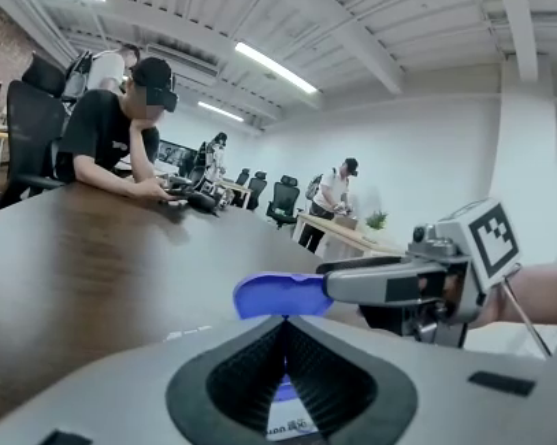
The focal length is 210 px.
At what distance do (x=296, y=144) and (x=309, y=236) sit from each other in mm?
2087

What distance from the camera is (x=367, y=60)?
6.045 ft

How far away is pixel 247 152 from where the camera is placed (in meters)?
5.36

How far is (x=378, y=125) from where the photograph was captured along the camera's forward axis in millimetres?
2491

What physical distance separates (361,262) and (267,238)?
0.48 m

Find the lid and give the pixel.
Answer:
(281, 293)

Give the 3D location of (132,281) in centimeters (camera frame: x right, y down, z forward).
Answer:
(-19.9, 8.2, 24.4)

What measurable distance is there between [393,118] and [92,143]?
2.98 m

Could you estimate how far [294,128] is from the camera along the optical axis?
160.34 inches

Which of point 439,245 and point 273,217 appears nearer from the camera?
point 439,245

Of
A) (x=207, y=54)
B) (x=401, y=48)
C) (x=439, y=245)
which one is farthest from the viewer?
(x=207, y=54)

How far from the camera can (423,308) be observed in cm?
17.6

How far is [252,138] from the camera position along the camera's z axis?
17.273 ft

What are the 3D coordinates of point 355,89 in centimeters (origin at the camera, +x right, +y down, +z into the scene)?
(123.3, -212.8, 283.2)

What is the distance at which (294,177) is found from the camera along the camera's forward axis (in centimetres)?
389.7

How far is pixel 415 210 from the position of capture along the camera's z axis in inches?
80.50

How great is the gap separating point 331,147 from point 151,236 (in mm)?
3253

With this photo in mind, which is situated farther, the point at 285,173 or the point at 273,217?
the point at 285,173
